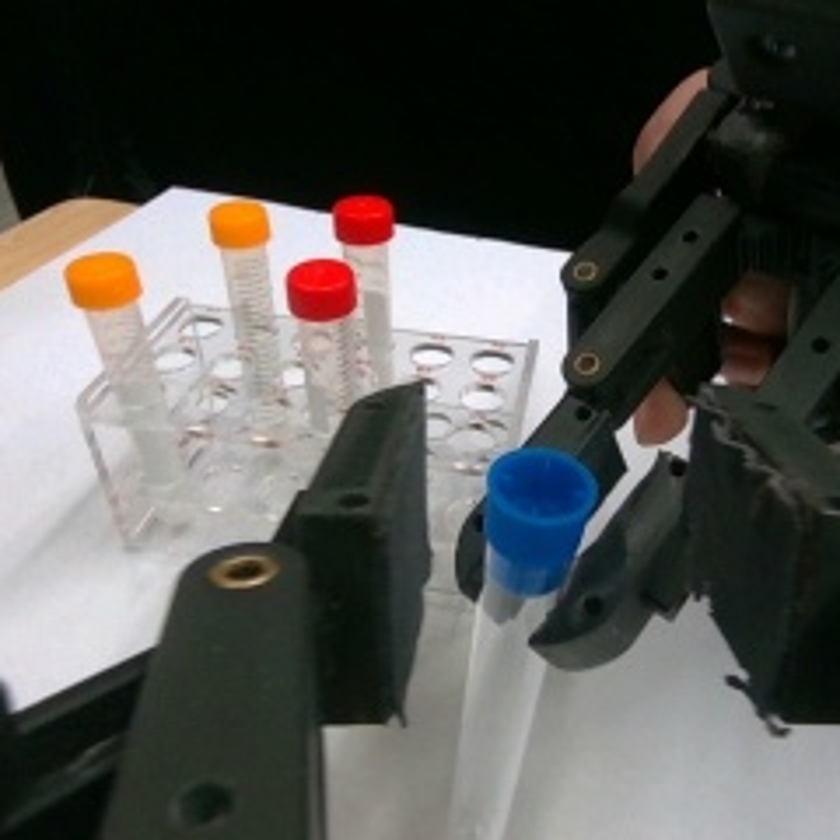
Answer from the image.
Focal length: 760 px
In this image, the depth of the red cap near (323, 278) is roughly 22.8 cm.
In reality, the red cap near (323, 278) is 1.9 cm wide.
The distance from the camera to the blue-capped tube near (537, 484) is 11.7 cm.
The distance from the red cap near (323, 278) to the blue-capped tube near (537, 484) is 13.5 cm.
